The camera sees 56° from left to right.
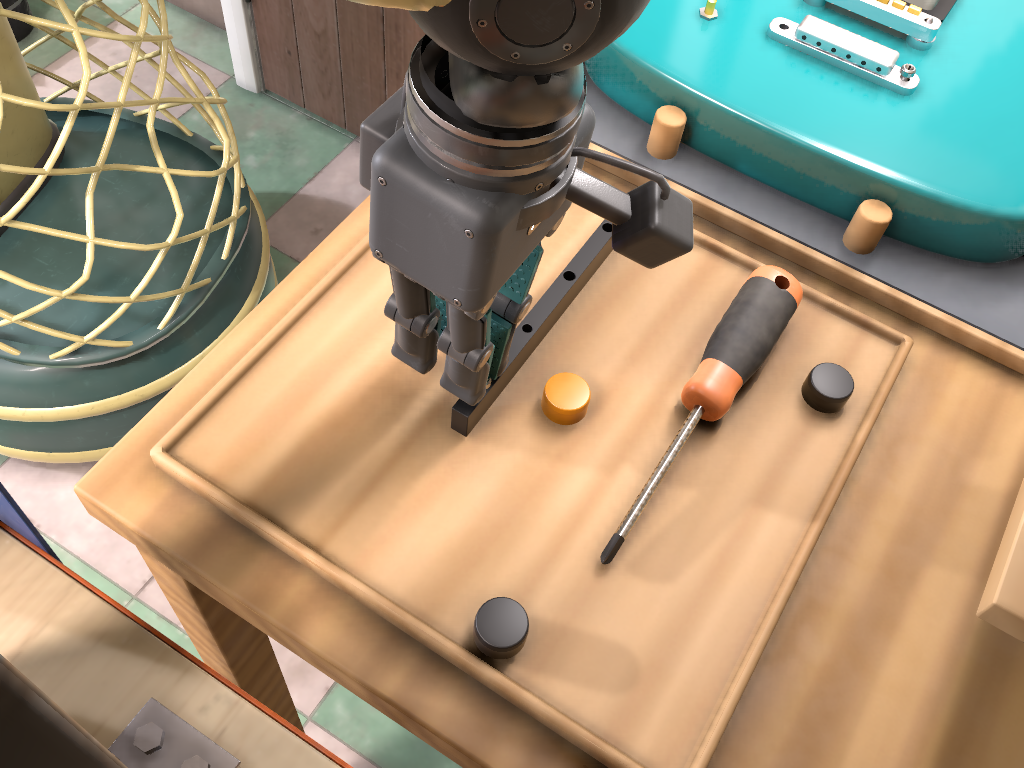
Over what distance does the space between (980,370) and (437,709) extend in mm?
367

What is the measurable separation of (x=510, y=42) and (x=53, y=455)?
1305mm

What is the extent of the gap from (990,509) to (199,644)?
488 millimetres

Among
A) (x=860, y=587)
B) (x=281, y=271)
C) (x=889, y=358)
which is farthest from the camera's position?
(x=281, y=271)

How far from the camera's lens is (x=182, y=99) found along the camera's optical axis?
1262mm

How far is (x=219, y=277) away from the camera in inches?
53.48

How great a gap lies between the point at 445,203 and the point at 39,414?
113.8 cm

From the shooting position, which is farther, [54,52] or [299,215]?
[54,52]

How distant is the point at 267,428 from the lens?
19.53 inches

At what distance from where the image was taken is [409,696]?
17.15 inches

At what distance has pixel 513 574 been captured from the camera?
0.463 meters

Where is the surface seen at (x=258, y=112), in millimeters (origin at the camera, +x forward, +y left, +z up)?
(1866, 488, 522)

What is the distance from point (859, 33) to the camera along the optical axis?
2.077ft

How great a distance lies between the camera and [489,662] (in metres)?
0.439

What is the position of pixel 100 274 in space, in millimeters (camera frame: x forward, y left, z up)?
(1348, 572, 152)

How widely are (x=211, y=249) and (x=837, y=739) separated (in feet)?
3.824

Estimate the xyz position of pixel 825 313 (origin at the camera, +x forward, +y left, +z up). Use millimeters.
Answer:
(569, -184, 41)

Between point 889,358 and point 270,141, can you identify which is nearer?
point 889,358

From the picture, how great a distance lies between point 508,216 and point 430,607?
19.8 centimetres

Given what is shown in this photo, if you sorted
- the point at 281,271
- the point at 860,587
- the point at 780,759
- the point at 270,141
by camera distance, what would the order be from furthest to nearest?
1. the point at 270,141
2. the point at 281,271
3. the point at 860,587
4. the point at 780,759

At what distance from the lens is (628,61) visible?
60.9cm

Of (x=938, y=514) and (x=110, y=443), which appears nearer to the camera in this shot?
(x=938, y=514)

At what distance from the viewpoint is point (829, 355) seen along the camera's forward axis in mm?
552
